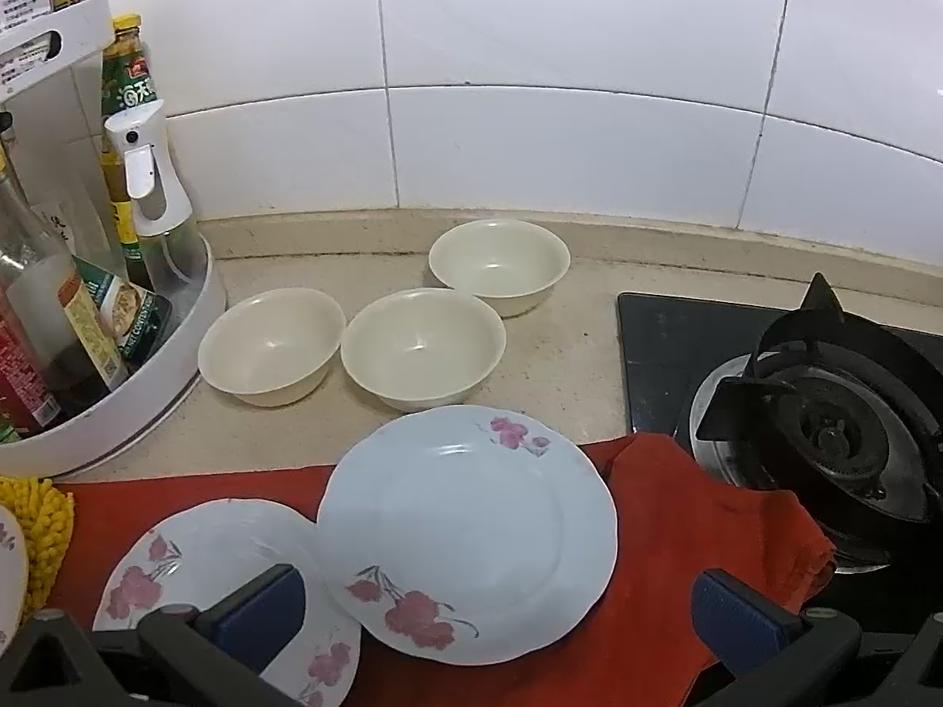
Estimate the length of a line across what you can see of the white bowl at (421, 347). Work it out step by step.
Actual size ~ 11.8 cm
Edge pixels: (344, 365), (504, 330)
Apparent size = sqrt((504 - 344)**2 + (365 - 330)**2) = 164 px
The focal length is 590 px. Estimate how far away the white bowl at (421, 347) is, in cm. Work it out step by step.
Distance from the camera = focal length * actual size / apparent size = 590 * 11.8 / 164 = 42.5 cm
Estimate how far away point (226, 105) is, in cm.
44.8
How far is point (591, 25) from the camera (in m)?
0.39
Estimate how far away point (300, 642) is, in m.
0.31
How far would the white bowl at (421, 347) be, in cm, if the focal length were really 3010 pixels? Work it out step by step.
Distance from the camera = focal length * actual size / apparent size = 3010 * 11.8 / 164 = 216.6 cm
